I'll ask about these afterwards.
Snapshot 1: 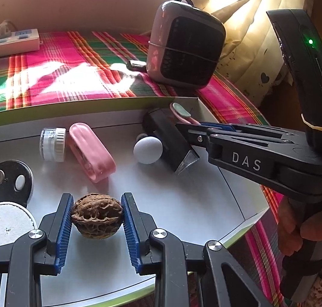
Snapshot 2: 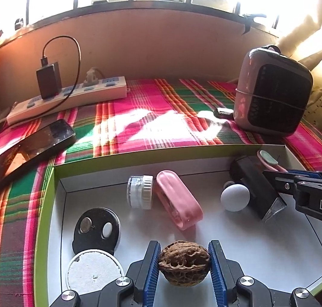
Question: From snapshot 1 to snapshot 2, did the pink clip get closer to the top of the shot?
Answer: no

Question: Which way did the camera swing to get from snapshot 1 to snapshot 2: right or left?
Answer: left

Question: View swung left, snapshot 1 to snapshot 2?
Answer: yes

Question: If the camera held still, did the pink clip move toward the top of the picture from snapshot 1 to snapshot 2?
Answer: no

